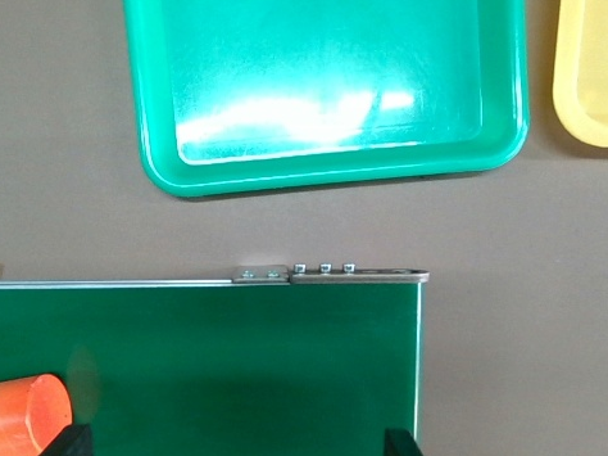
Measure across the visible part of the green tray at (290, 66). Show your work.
Real size ≈ 25.1 cm
Edges: (132, 74), (524, 61)
Size in the image = √((524 − 132)² + (74 − 61)²) = 392 px
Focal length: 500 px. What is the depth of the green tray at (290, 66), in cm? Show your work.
Depth = focal length × real size ÷ size in the image = 500 × 25.1 ÷ 392 = 32.0 cm
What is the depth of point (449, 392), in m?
0.362
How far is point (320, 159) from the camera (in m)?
0.338
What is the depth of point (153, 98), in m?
0.328
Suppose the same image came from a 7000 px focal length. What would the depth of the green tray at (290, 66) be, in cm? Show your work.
Depth = focal length × real size ÷ size in the image = 7000 × 25.1 ÷ 392 = 448.2 cm
